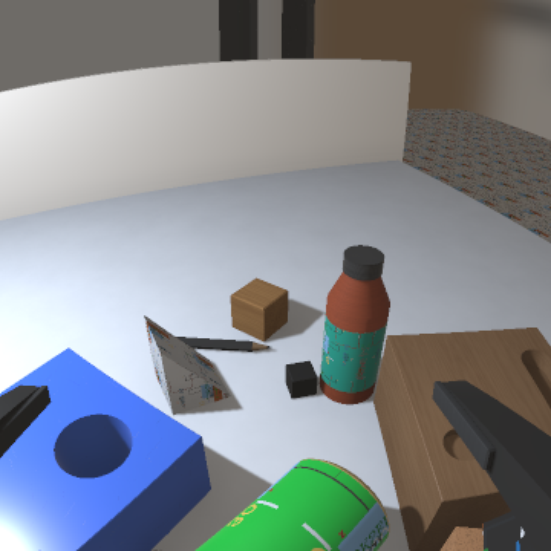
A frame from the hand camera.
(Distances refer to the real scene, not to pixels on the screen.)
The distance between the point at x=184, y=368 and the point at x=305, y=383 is 10.2 centimeters.
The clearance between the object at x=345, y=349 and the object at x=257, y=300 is 7.0 centimeters.
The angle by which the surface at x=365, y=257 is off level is 2°.
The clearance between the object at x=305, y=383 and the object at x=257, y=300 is 5.8 centimeters.
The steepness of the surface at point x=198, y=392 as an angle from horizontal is 90°.
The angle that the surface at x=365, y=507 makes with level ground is 34°.
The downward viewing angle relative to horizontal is 31°.
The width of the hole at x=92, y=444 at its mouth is 5.3 centimeters.
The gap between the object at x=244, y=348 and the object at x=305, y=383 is 4.3 centimeters.
